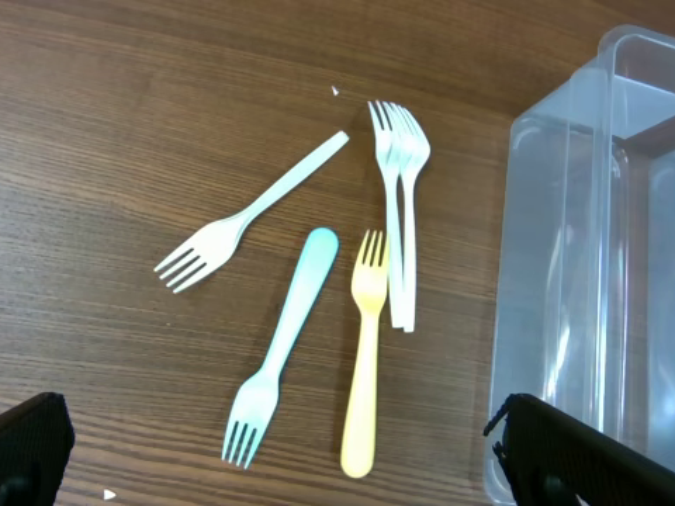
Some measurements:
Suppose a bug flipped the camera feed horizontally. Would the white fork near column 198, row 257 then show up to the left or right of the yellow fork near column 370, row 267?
right

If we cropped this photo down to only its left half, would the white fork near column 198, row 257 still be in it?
yes

